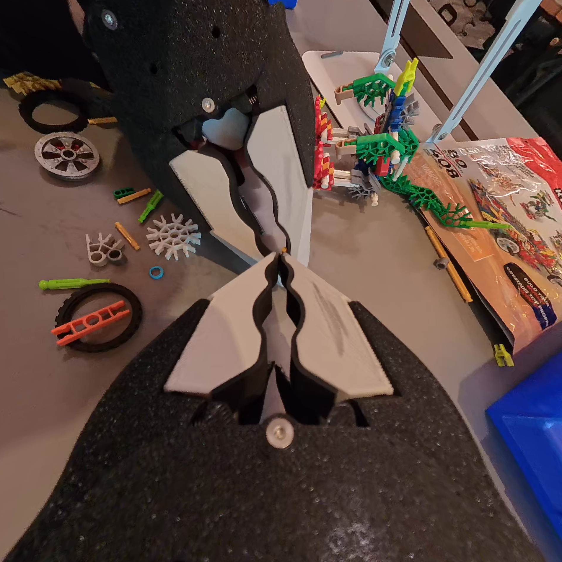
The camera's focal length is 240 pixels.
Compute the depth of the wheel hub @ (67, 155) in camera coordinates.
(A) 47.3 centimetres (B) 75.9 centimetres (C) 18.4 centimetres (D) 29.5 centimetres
(C)
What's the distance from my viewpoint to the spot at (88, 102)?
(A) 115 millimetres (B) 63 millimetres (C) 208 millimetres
(C)
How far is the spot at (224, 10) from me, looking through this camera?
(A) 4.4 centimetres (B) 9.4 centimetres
(B)
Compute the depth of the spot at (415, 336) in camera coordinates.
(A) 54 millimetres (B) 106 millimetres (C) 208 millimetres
(C)
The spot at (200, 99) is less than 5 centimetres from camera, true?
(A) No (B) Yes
(A)
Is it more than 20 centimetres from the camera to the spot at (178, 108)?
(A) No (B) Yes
(A)
